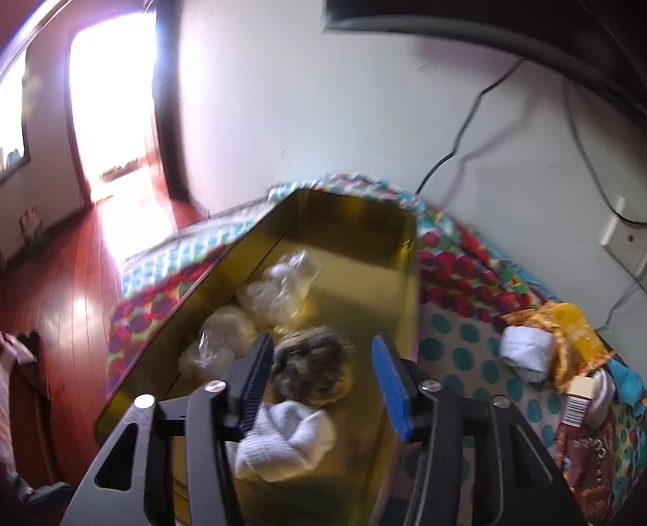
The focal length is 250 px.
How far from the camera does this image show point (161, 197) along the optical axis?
185.0 centimetres

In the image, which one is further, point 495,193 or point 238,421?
point 495,193

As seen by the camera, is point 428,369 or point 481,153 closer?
point 428,369

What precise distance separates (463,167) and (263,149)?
59.9cm

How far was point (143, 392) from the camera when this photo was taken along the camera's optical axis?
11.9 centimetres

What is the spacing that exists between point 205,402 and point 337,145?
0.54 meters

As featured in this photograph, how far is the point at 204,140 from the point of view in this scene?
1036 mm

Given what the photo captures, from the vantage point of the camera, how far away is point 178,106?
1.19 metres

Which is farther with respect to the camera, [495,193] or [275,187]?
[275,187]

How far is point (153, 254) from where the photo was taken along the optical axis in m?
0.50

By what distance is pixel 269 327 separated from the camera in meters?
0.20

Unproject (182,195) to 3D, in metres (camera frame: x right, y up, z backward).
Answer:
(-1.172, 0.665, -1.784)

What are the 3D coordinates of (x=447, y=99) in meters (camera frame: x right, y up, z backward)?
(0.197, 0.275, -0.284)

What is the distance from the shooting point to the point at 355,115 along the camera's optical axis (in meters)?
0.42

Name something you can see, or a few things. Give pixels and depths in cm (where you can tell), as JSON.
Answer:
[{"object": "brown packet", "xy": [586, 457]}, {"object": "orange packet", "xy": [574, 340]}, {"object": "small carton", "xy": [578, 401]}, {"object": "gold-lined tin box", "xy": [404, 259]}, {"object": "rolled white sock", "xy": [289, 439], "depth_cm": 10.8}, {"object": "brown-green knitted ball", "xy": [313, 372], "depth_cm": 13.2}]

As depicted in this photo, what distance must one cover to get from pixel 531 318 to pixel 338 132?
0.49 meters

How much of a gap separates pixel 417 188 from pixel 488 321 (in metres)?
0.27

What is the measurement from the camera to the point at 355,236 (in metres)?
0.32
